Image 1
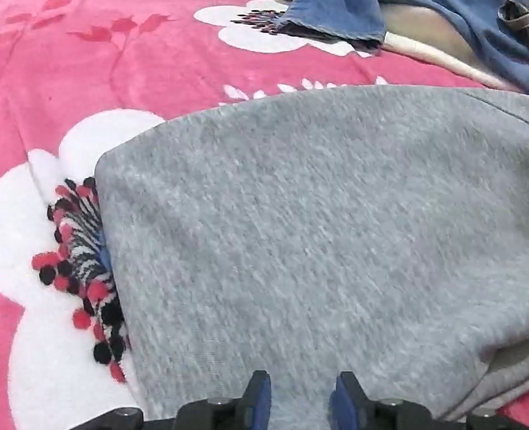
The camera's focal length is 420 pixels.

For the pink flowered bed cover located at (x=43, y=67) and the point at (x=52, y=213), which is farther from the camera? the pink flowered bed cover located at (x=43, y=67)
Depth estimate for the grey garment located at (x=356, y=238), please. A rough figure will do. roughly 19 centimetres
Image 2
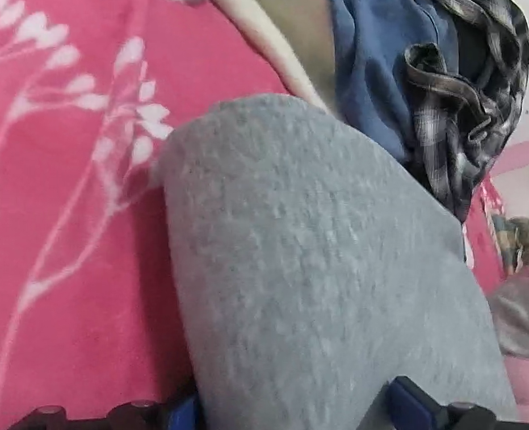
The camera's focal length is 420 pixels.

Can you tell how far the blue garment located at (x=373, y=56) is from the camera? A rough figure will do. roughly 32 centimetres
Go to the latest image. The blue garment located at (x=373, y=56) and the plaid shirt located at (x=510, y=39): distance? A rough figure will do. roughly 19 centimetres
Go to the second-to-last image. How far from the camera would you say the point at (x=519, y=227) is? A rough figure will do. roughly 22 centimetres
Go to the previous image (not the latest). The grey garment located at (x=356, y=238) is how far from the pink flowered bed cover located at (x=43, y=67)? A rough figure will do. roughly 34 centimetres
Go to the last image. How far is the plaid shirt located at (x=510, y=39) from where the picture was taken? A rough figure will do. roughly 37 centimetres
